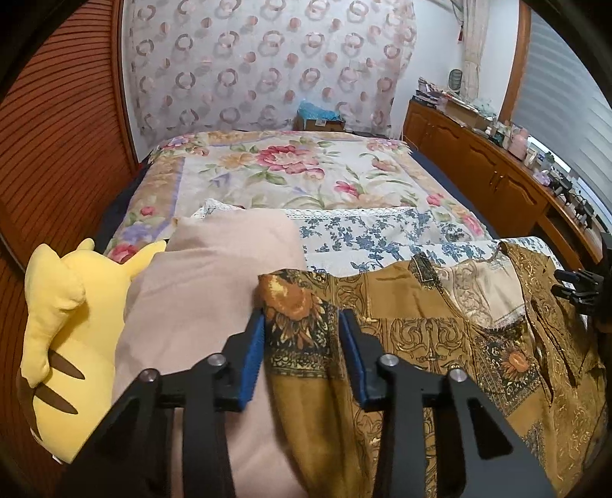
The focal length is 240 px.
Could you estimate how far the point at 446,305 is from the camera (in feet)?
0.584

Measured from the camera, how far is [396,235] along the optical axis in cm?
60.5

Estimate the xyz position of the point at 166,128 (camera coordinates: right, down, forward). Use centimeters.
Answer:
(-106.7, -97.8, 141.4)

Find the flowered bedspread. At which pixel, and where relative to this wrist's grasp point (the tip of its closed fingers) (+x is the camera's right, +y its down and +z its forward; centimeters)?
(306, 172), offset (1.3, -34.5, 72.6)

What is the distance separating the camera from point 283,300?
11.8 centimetres

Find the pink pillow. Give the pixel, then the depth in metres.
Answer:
[214, 275], 0.131 metres

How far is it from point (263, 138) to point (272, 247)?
1072 millimetres

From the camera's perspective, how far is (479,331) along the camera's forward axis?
0.536 ft

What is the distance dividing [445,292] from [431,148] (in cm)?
193.1

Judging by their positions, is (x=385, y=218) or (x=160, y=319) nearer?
(x=160, y=319)

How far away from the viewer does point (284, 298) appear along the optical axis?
119 millimetres

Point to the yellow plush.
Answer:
[68, 337]

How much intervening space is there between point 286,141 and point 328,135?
24.3cm

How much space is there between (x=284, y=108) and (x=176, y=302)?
186.0 centimetres

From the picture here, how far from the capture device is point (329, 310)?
0.420ft

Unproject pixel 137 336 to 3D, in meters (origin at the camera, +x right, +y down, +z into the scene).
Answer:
(-0.100, 0.049, 0.110)

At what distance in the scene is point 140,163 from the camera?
0.846m

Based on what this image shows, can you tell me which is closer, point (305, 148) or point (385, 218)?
point (385, 218)

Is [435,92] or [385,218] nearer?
[385,218]

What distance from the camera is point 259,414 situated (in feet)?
0.311

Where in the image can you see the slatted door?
(65, 153)
